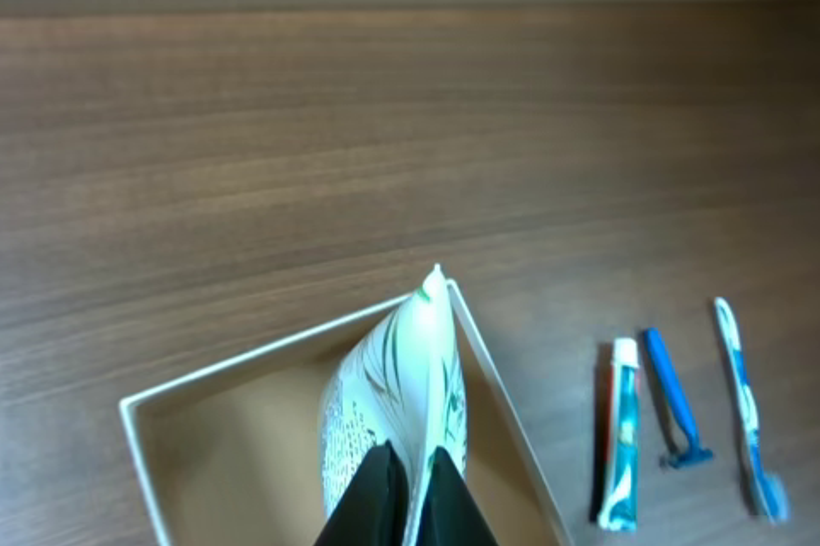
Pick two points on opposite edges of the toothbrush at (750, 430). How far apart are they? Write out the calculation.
True size ≈ 18.5 cm
Edge pixels: (714, 306), (777, 522)
Size in the image = √((777 − 714)² + (522 − 306)²) = 225 px
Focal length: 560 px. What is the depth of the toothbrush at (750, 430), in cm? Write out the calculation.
Distance from the camera = focal length × true size ÷ size in the image = 560 × 18.5 ÷ 225 = 46.0 cm
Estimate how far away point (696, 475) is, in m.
0.448
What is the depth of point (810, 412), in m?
0.503
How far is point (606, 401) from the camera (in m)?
0.445
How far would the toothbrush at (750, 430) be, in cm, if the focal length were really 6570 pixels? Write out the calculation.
Distance from the camera = focal length × true size ÷ size in the image = 6570 × 18.5 ÷ 225 = 540.2 cm
